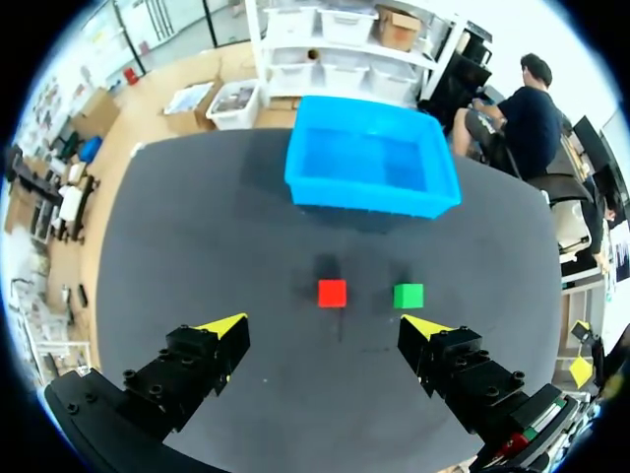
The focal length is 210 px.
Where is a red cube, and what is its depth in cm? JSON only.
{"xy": [332, 292], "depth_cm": 23.1}
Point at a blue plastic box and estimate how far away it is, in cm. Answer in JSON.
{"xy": [364, 202], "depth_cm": 26.7}
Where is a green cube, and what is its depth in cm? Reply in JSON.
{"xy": [409, 294], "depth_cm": 23.6}
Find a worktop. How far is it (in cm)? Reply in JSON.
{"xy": [198, 247], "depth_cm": 25.8}
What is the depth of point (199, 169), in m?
0.291
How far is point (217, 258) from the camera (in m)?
0.258
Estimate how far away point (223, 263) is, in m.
0.257
